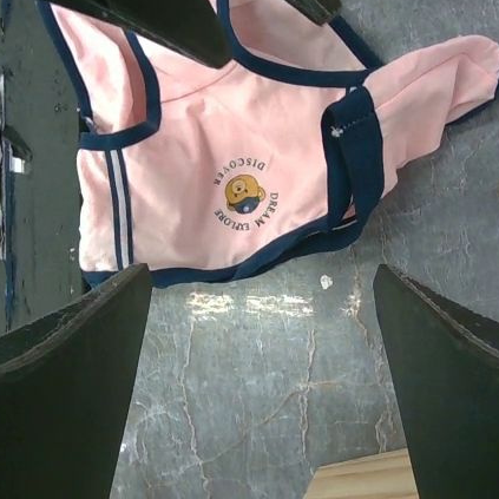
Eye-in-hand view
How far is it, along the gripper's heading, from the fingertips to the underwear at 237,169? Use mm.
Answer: Still 105 mm.
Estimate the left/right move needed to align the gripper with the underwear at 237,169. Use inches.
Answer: Maybe 0.6 in left.
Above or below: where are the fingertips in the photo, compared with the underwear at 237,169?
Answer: The fingertips appear below the underwear at 237,169 in the photo.
